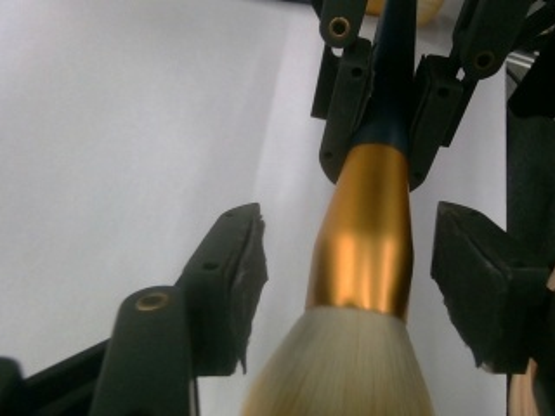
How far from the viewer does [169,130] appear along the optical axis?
0.183 m

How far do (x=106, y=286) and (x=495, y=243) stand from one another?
0.141 meters

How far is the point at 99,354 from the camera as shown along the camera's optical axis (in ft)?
0.217

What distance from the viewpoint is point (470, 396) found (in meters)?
0.155

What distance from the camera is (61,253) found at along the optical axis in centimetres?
15.8

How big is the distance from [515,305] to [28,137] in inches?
7.58

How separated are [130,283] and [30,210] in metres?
0.051

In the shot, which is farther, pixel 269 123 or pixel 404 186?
pixel 269 123

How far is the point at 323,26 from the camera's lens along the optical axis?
0.314ft

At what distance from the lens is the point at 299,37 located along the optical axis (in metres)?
0.215

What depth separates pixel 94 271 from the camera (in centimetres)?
15.7

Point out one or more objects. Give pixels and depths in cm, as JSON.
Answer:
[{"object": "gold ferrule", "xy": [366, 234], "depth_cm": 8.6}]

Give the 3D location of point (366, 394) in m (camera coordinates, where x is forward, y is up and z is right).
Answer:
(0.066, -0.034, 0.016)

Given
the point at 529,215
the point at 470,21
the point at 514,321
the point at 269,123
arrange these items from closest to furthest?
the point at 514,321
the point at 470,21
the point at 269,123
the point at 529,215

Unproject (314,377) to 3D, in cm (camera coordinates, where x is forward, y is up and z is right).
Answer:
(7.0, -3.2, 0.7)

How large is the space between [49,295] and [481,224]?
15.3 cm

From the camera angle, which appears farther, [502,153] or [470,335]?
[502,153]

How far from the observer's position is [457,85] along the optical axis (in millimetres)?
95
